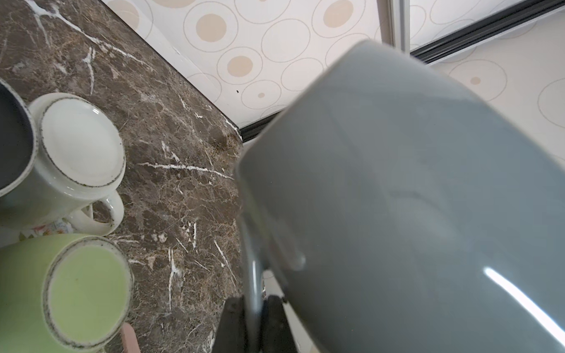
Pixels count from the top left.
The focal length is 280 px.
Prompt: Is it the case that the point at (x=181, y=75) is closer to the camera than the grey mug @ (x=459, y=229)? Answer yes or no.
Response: no

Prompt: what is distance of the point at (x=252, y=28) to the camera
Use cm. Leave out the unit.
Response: 52.4

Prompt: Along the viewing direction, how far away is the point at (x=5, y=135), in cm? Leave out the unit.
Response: 13.3

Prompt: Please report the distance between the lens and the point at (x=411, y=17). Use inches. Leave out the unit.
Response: 23.3

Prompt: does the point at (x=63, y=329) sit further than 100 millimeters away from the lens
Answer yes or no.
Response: yes

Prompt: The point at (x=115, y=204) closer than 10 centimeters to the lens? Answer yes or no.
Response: no

